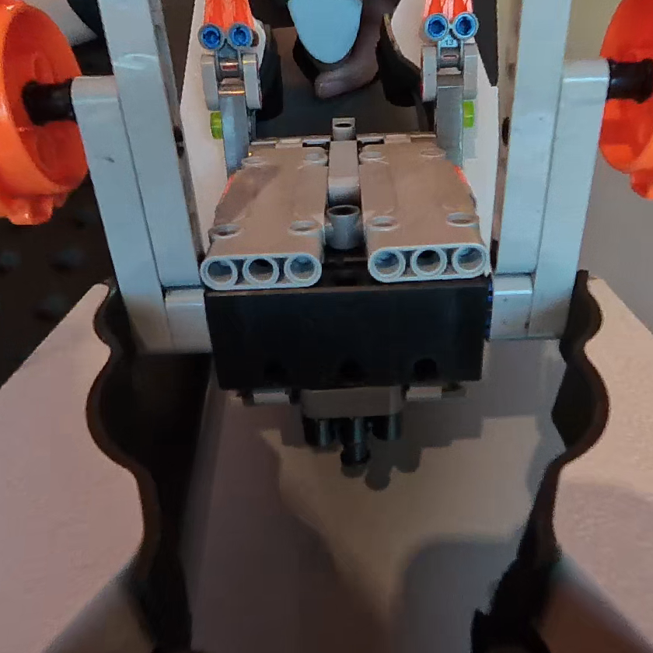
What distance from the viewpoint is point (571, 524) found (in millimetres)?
73

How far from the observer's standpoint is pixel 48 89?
10.7 cm

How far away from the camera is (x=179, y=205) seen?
11.4 centimetres

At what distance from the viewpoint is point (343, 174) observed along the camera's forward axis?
0.143 m

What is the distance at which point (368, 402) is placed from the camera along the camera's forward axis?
13.4cm

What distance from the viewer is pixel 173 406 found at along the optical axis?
19.5 centimetres

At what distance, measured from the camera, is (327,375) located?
0.125m

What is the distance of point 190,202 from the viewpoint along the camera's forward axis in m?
0.117
